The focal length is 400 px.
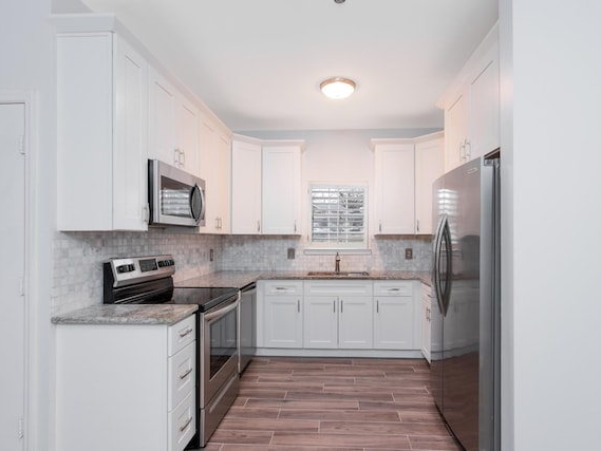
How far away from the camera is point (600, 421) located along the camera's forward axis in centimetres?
189

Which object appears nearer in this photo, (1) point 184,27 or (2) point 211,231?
(1) point 184,27

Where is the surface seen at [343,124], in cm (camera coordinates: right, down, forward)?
(50, -118, 472)

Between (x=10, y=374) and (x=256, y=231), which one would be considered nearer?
(x=10, y=374)

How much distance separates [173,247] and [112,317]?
5.48 feet

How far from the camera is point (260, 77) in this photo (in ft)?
11.0

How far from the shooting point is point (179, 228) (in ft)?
10.3

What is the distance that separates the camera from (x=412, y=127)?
190 inches

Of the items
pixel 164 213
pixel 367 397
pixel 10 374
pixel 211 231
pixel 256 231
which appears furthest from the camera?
pixel 256 231

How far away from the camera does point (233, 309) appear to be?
10.6 feet

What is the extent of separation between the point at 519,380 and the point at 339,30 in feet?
7.40

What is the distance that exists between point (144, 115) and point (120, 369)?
4.74 feet

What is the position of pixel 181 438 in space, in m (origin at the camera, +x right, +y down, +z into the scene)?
(-0.65, 1.17, 2.19)

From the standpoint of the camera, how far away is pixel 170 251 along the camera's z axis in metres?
3.58

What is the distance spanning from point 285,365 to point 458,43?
126 inches

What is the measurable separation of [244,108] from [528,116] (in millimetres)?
2875

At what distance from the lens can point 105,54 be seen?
2.06 metres

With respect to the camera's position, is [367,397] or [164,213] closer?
[164,213]

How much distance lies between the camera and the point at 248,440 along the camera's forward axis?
2.56 metres

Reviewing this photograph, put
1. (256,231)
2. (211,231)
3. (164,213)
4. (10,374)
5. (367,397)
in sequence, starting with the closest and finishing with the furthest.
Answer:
(10,374) < (164,213) < (367,397) < (211,231) < (256,231)

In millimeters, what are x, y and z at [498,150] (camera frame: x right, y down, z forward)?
(1096, -417, 2258)

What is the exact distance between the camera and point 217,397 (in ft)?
8.83

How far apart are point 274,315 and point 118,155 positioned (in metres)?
2.67
